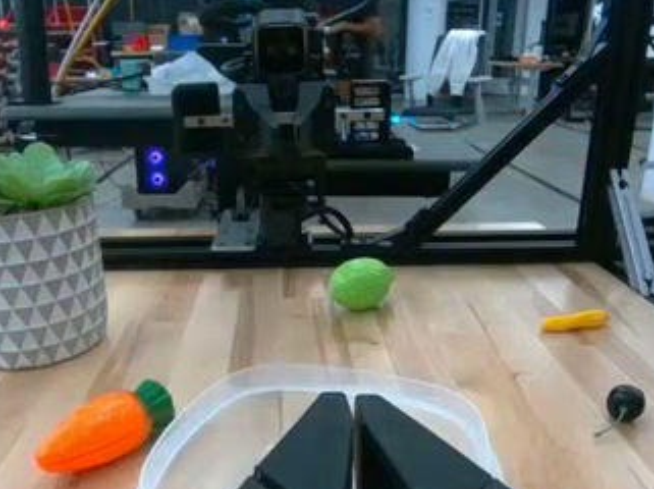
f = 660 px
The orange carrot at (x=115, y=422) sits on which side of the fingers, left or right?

left

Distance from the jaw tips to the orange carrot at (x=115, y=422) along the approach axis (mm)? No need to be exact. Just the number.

267

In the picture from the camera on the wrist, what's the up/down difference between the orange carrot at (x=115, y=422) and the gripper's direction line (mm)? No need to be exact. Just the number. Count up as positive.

-155

